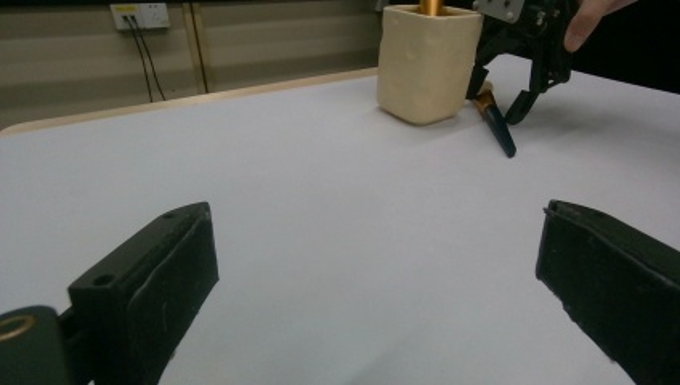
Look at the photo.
<question>From the camera, how far is point [372, 40]?</question>
<answer>Approx. 1869 mm</answer>
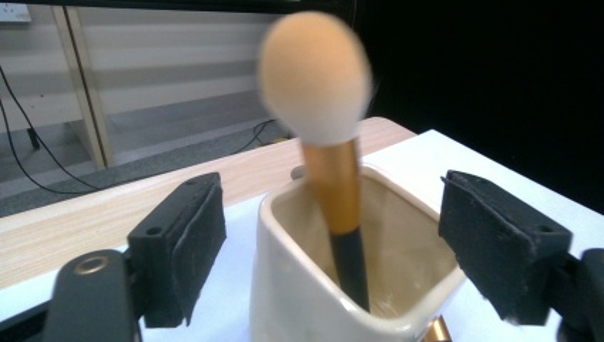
<question>From the camera, how far is point [365, 19]?</question>
<answer>Approx. 1142 mm</answer>
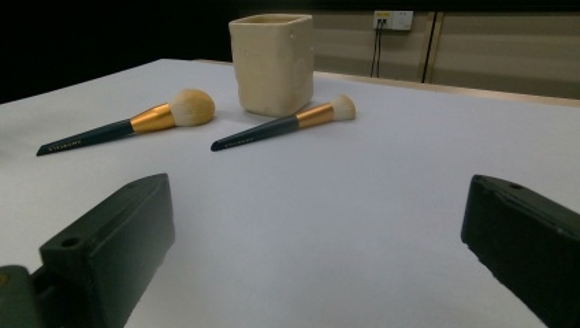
<question>From the camera, how far is point [115, 227]?</question>
<answer>Approx. 63 mm</answer>
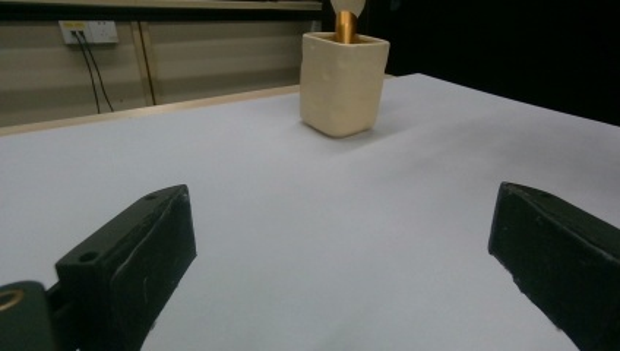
<question>From the camera, how far is point [228, 275]?</question>
<answer>Approx. 201 mm</answer>
